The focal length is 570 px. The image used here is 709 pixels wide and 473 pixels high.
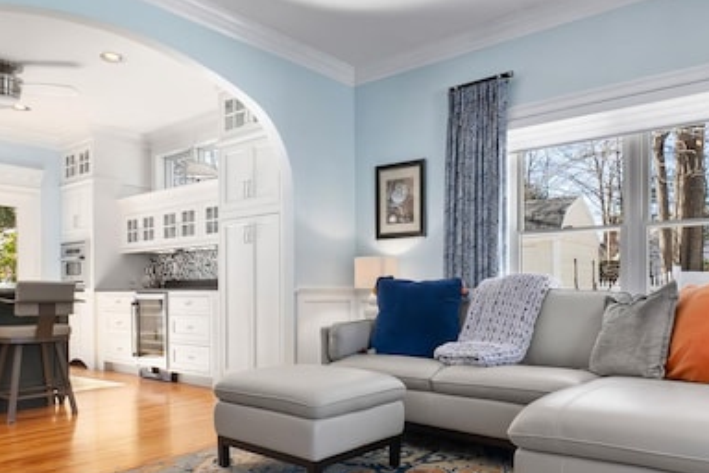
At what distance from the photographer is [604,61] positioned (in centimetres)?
347

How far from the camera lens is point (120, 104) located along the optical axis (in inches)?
234

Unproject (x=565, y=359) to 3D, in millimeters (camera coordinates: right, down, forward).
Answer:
(1121, 649, 2878)

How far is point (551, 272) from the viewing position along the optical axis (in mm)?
3827

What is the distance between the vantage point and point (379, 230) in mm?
4568

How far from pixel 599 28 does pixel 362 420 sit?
2.75 meters

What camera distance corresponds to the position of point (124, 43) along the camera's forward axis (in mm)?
4463

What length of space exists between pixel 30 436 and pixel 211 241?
2.54 metres

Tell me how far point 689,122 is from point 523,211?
1.17m

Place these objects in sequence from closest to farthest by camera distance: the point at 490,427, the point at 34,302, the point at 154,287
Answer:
1. the point at 490,427
2. the point at 34,302
3. the point at 154,287

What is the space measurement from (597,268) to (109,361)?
5288mm

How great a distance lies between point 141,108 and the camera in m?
6.07

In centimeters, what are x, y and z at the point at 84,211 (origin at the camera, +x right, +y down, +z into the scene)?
(-294, -23, 684)

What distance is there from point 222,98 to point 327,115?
108 cm

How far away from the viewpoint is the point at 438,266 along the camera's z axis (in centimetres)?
414

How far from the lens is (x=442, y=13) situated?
12.7 feet

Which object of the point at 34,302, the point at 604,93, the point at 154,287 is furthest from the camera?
the point at 154,287

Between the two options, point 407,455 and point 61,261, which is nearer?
point 407,455

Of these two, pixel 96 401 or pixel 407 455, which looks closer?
pixel 407 455

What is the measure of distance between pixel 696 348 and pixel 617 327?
0.40m

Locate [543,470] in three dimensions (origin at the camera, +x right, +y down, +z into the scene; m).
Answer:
(0.61, 0.75, 1.72)

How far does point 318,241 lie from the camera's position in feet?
14.8

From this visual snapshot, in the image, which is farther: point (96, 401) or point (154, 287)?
point (154, 287)
